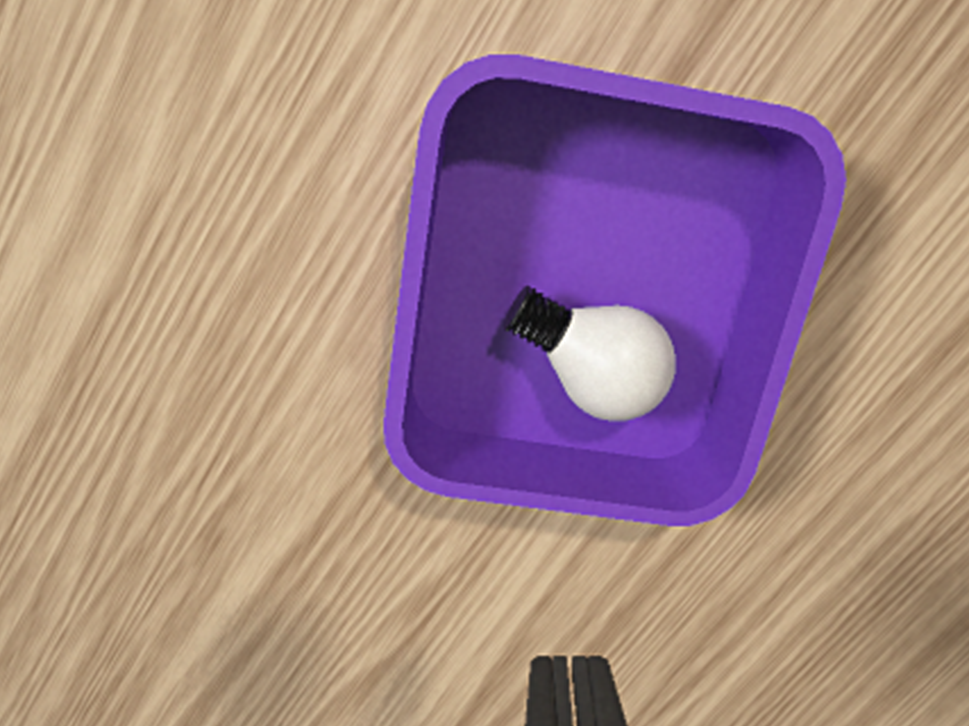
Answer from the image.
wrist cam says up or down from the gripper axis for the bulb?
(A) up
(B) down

(A)

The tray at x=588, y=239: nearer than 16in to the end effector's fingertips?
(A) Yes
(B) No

(A)

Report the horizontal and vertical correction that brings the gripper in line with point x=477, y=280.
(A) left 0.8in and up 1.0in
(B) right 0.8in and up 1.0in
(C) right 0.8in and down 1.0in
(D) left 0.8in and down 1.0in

(A)

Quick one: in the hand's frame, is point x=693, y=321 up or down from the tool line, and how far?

Up 0.4in.

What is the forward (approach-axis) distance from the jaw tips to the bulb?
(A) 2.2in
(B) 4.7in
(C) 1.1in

(B)

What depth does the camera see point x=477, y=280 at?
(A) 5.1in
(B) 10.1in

(B)

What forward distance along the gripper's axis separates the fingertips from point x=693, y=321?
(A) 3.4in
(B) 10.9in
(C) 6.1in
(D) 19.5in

(C)

